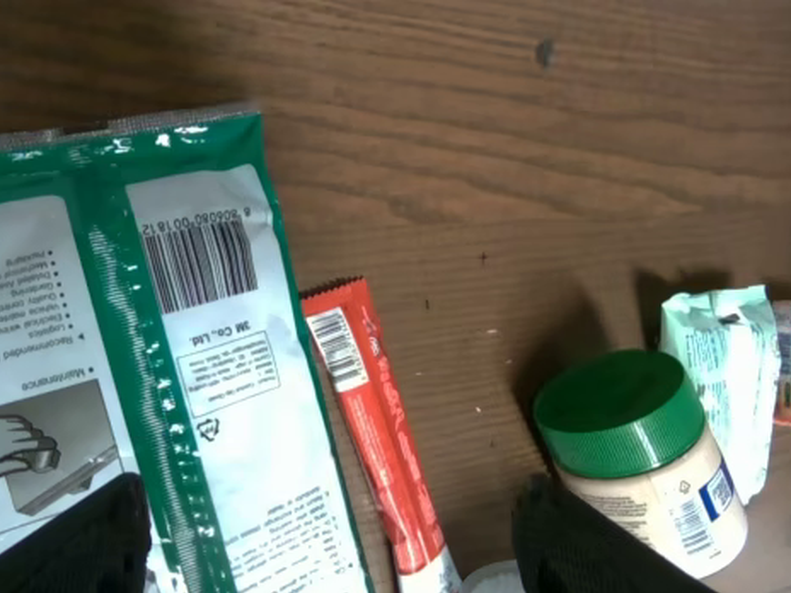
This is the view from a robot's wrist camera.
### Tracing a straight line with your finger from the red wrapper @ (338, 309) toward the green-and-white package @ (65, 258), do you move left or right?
Left

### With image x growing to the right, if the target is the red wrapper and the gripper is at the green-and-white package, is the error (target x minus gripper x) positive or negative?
Positive

